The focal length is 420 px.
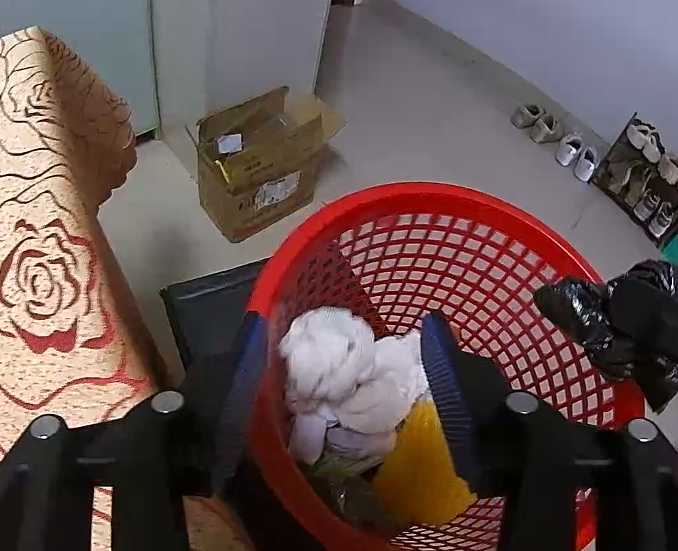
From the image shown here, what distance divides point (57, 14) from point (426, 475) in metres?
0.982

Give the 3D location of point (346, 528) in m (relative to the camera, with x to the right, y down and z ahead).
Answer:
(0.002, 0.088, 0.127)

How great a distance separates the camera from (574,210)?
50.62 inches

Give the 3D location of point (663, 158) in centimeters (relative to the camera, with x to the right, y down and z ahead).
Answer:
(115.9, -37.0, 113.3)

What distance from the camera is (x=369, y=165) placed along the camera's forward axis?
121.0cm

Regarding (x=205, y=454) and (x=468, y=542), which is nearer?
(x=205, y=454)

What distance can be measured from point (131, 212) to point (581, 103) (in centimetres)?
170.7

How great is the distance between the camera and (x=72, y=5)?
2.024 ft

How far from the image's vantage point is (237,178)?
82.5 centimetres

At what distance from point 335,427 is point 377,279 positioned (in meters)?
0.094

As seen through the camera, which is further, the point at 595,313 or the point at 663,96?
the point at 663,96

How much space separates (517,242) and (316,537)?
0.194 meters

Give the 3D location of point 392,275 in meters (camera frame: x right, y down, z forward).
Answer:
(0.034, 0.000, 0.266)

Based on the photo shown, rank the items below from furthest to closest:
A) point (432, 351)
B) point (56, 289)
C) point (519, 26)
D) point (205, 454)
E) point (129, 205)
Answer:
point (519, 26), point (129, 205), point (56, 289), point (432, 351), point (205, 454)

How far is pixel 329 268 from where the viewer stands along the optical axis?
8.69 inches

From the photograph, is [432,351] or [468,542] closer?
[432,351]

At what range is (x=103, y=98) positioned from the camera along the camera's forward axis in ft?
1.253

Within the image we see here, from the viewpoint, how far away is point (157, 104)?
1013mm

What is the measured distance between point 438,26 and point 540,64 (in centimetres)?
54.4

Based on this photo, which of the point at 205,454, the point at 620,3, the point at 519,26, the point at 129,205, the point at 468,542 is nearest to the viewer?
the point at 205,454

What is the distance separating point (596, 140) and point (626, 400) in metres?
1.679

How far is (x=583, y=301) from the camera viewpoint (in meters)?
0.123

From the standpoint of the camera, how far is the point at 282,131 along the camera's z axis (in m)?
0.871
